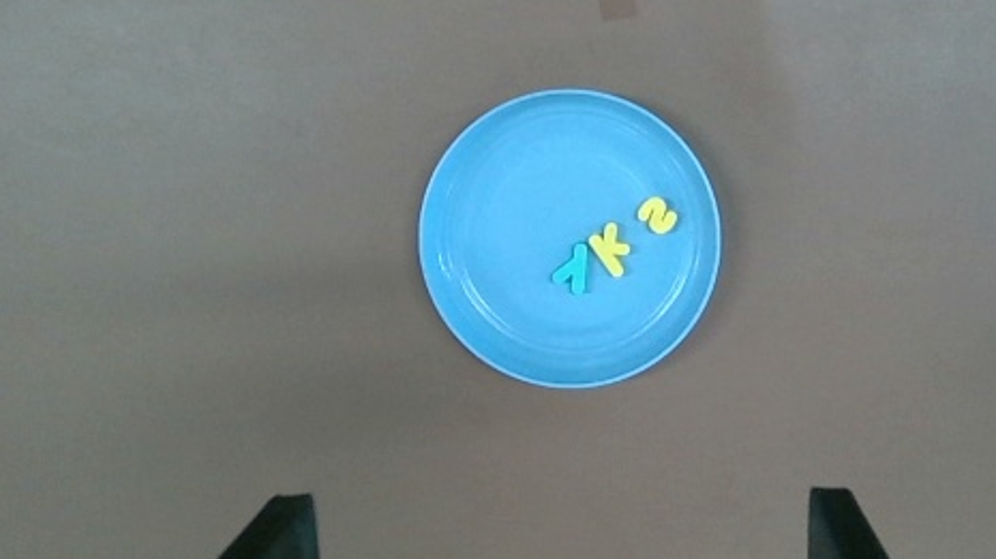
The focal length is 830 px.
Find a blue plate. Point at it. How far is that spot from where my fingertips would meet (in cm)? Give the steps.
Where the fingertips would meet: pixel (567, 507), depth ≈ 16.4 cm
Blue plate: pixel (553, 168), depth ≈ 55.7 cm
Forward = object depth - fingertip depth = 55.7 - 16.4 = 39.3 cm
Right of the fingertips ≈ -3.4 cm
Down from the fingertips ≈ -7.9 cm
Straight-line distance = √(forward² + right² + down²) = √(39.3² + (-3.4)² + (-7.9)²) = 40.2 cm
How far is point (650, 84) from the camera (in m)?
0.56
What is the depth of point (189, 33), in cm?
56.0
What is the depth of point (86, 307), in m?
0.58
